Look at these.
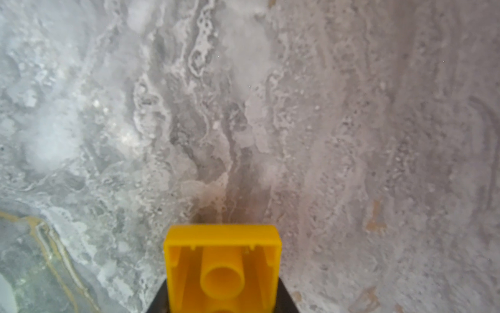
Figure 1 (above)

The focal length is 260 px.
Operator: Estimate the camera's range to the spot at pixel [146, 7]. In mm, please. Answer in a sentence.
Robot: The spot at pixel [146, 7] sits about 67 mm away.
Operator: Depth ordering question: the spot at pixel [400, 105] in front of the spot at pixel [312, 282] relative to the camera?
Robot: Yep.
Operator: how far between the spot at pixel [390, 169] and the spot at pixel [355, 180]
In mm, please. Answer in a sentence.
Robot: I get 13 mm.
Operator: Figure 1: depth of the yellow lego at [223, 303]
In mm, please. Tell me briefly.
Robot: 78 mm.
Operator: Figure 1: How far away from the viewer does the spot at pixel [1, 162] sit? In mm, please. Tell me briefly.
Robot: Close to 76 mm.
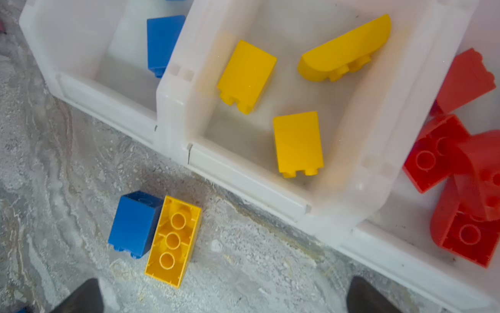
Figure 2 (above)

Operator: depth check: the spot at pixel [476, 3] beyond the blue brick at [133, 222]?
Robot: Nope.
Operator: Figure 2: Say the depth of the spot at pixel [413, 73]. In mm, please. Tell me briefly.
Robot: Approximately 146 mm.
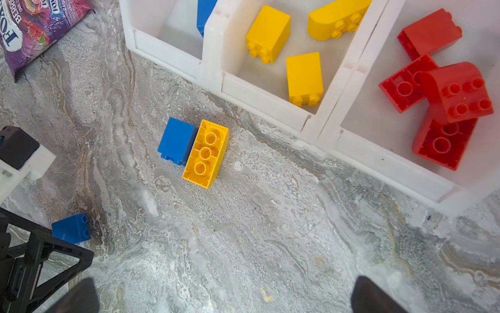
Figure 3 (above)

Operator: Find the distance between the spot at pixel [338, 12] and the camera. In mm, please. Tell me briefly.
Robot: Looks like 260 mm.
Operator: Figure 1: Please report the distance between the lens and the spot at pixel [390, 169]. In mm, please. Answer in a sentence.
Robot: The depth is 101 mm.
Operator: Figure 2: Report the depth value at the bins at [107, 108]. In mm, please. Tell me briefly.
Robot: Depth: 192 mm.
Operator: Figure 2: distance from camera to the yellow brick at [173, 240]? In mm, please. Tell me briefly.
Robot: Close to 212 mm.
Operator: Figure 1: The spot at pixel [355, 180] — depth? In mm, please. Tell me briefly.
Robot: Depth: 100 mm.
